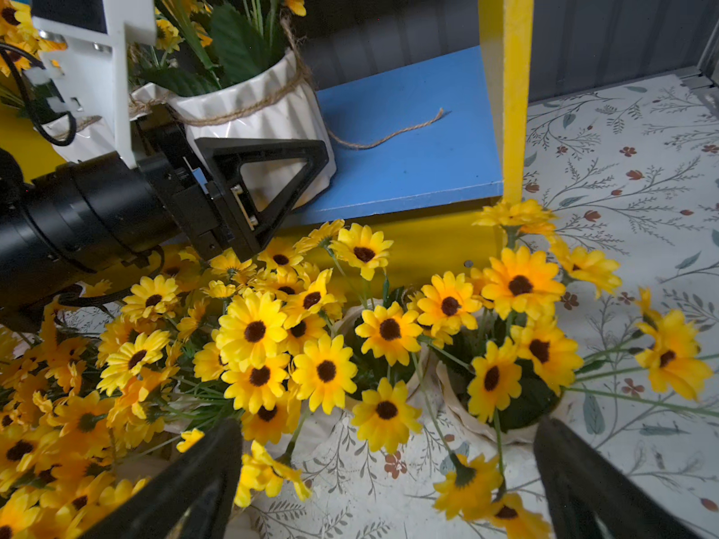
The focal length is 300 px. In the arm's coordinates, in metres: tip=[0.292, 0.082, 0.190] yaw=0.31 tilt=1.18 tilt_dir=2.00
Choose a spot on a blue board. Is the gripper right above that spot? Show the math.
Blue board: at (435, 165)
Going straight down, the gripper lands at: (439, 477)
Offset right in the picture ≈ 0.022 m
Offset up in the picture ≈ 0.177 m
Picture right, in the arm's axes = (cos(yaw), sin(yaw)) = (cos(0.31), sin(0.31)) = (0.952, 0.305)
Picture up, in the arm's axes = (-sin(yaw), cos(yaw)) = (-0.305, 0.952)
Move = offset right * picture right + offset up * picture up = 0.022 * (0.952, 0.305) + 0.177 * (-0.305, 0.952) = (-0.033, 0.175) m
New position = tip + move = (0.292, 0.082) + (-0.033, 0.175) = (0.259, 0.257) m
Distance to move = sqrt((-0.033)^2 + 0.175^2) = 0.178 m
Lined up (within 0.02 m)? 0.178 >= 0.02, so no
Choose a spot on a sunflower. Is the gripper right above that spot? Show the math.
Sunflower: at (521, 287)
Going straight down, the gripper lands at: (439, 477)
Offset right in the picture ≈ 0.056 m
Offset up in the picture ≈ 0.067 m
Picture right, in the arm's axes = (cos(yaw), sin(yaw)) = (cos(0.31), sin(0.31)) = (0.952, 0.305)
Picture up, in the arm's axes = (-sin(yaw), cos(yaw)) = (-0.305, 0.952)
Move = offset right * picture right + offset up * picture up = 0.056 * (0.952, 0.305) + 0.067 * (-0.305, 0.952) = (0.033, 0.081) m
New position = tip + move = (0.292, 0.082) + (0.033, 0.081) = (0.325, 0.163) m
Distance to move = sqrt(0.033^2 + 0.081^2) = 0.087 m
Lined up (within 0.02 m)? 0.087 >= 0.02, so no
